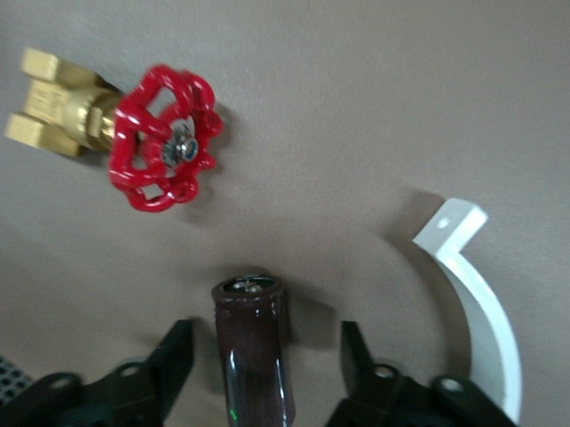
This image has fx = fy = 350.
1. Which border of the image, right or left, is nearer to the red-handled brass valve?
left
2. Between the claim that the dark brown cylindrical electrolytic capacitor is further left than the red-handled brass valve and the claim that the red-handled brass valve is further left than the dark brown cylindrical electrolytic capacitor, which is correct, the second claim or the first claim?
the second claim
